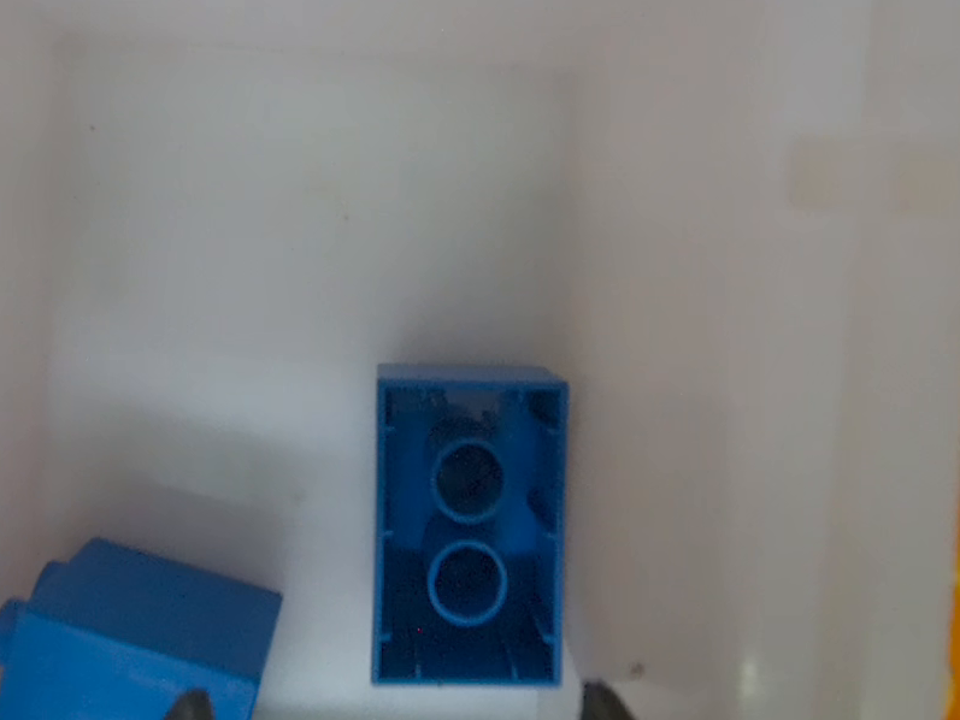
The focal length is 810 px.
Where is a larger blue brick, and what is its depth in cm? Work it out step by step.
Position in the image: (470, 422)
Opposite edges: (377, 523), (563, 527)
Span in pixels = sqrt((563 - 377)^2 + (527 - 523)^2) = 186 px
Physical span ≈ 3.1 cm
Distance from the camera = focal length * physical span / span in pixels = 810 * 3.1 / 186 = 13.5 cm
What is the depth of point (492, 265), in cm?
15.8
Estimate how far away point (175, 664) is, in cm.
12.5
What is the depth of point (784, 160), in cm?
8.8
